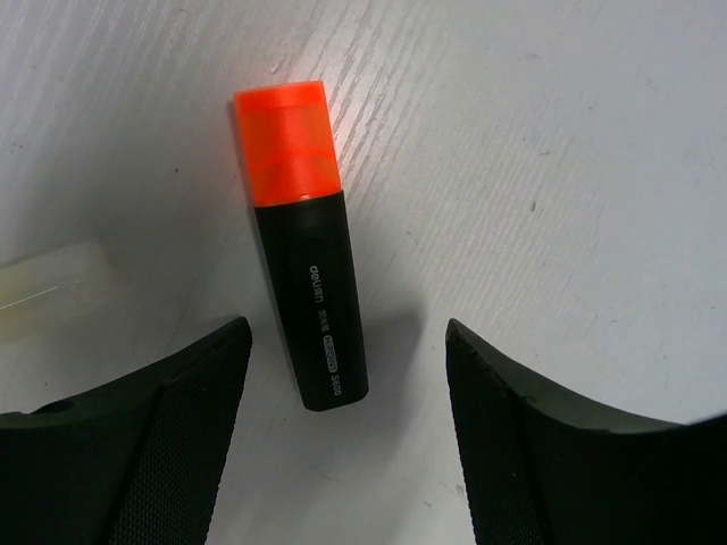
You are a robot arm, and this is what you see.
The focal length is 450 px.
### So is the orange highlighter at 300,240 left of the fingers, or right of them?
Left

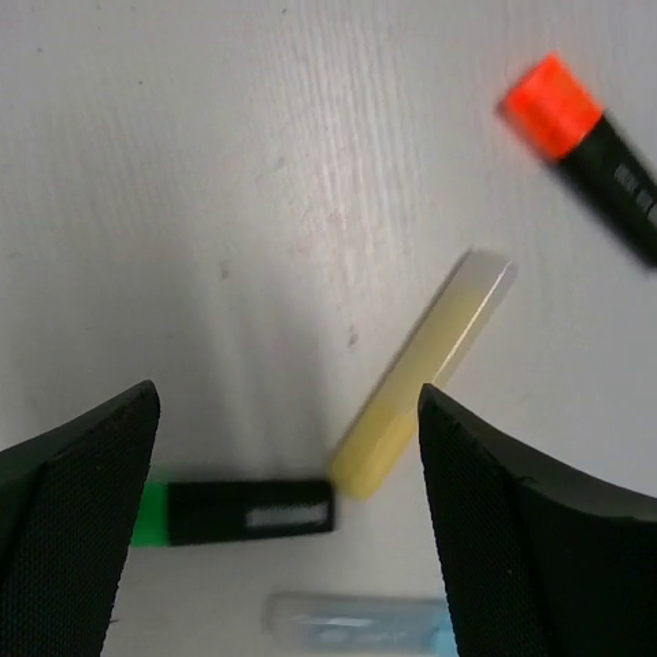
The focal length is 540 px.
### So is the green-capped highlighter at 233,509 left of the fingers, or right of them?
Left

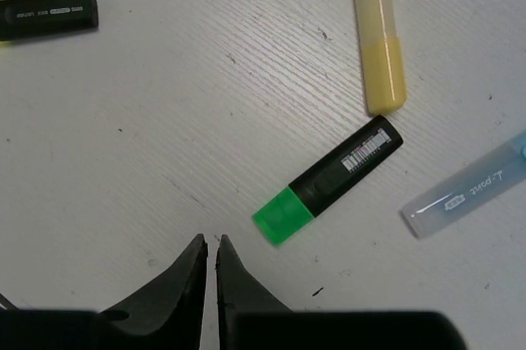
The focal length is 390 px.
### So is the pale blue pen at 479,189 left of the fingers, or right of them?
Right

